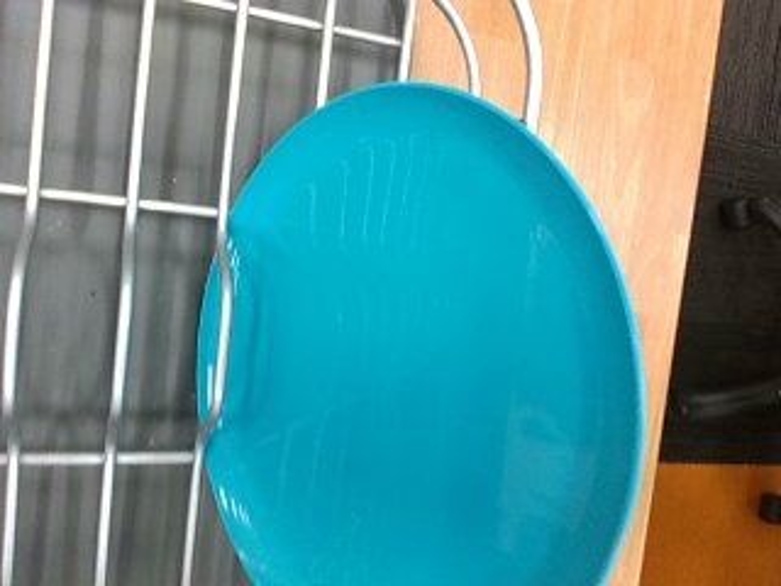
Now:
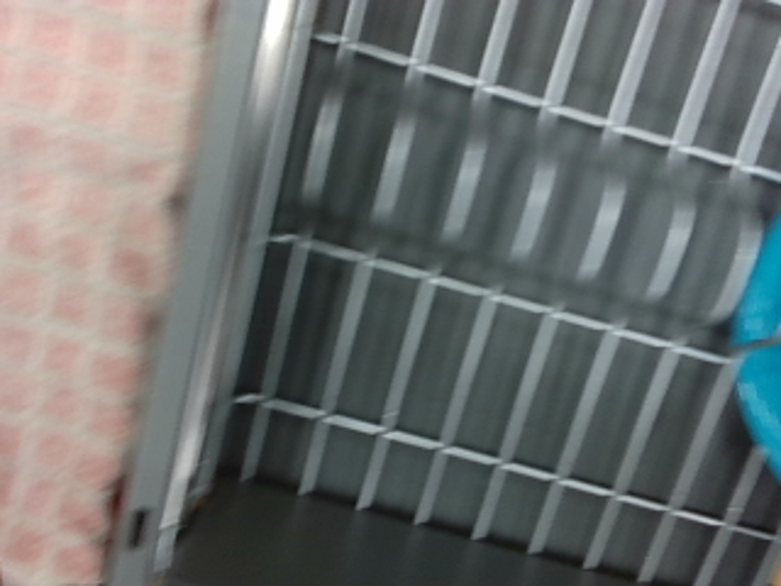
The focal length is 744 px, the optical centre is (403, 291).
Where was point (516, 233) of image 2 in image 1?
out of view
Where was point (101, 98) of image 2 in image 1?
out of view
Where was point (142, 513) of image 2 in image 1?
out of view
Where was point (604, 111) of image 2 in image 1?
out of view
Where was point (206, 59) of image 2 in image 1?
out of view
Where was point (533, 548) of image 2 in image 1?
out of view
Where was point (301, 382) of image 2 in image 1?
out of view
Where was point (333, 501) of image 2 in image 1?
out of view
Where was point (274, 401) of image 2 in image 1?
out of view
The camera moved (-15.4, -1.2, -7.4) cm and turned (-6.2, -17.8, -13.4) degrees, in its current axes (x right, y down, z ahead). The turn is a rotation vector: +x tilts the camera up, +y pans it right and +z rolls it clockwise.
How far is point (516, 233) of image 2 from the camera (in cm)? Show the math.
In image 1: out of view, so can't triangulate
Estimated depth ≈ 36.3 cm
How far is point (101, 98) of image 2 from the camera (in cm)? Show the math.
In image 1: out of view, so can't triangulate
Estimated depth ≈ 27.9 cm
